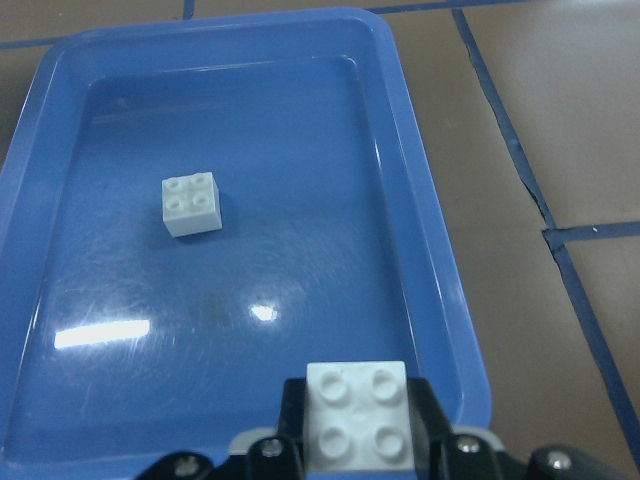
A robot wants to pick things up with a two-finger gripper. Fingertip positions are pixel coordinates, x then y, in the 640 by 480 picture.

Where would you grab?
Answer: [[152, 215], [237, 203]]

